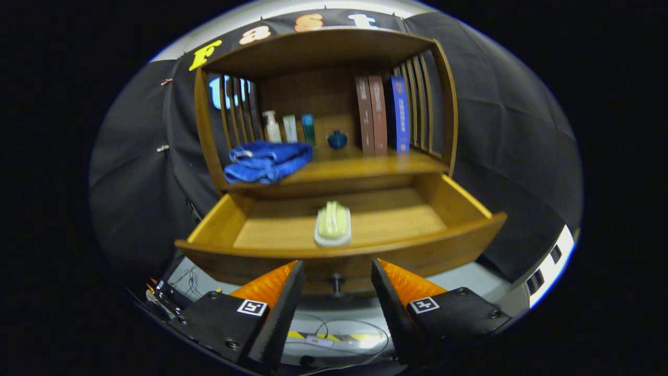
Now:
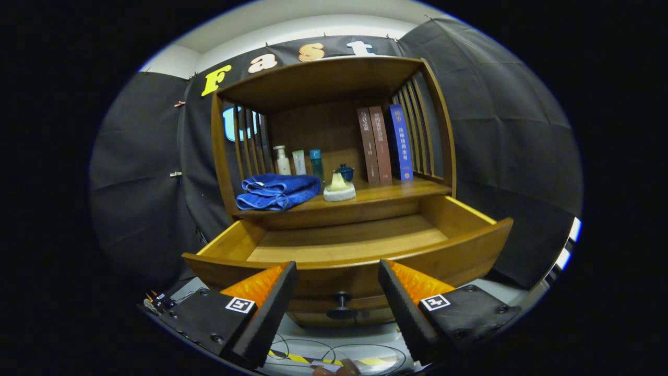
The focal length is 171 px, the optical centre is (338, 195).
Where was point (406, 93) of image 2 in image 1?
[411, 67]
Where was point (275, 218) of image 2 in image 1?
[265, 189]
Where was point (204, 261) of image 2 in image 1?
[199, 250]
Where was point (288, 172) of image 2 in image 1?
[278, 139]
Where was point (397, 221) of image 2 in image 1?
[389, 194]
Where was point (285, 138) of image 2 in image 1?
[275, 103]
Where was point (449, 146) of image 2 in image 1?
[452, 126]
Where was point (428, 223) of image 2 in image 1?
[421, 199]
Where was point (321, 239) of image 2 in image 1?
[312, 210]
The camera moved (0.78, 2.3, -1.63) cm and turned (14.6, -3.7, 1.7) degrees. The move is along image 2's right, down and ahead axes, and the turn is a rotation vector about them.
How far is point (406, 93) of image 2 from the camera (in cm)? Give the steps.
Match in image 1: (411, 67)
Lens distortion: too large to triangulate
Estimated depth ≈ 44.6 cm
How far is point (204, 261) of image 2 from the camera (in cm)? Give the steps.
Match in image 1: (199, 250)
Lens distortion: too large to triangulate
Estimated depth ≈ 16.8 cm
